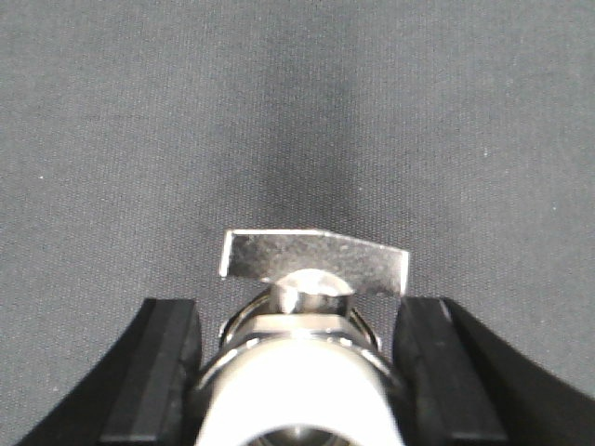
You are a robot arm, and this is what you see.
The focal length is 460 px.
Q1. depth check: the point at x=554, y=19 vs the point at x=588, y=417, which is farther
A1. The point at x=554, y=19

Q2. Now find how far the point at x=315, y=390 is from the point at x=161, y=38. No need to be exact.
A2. Approx. 28 cm

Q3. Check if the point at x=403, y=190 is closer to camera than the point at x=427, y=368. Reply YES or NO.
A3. NO

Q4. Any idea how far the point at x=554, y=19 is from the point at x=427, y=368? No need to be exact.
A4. Approx. 30 cm

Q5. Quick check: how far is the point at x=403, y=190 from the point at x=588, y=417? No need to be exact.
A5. Approx. 21 cm

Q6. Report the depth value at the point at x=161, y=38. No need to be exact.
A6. Approx. 30 cm

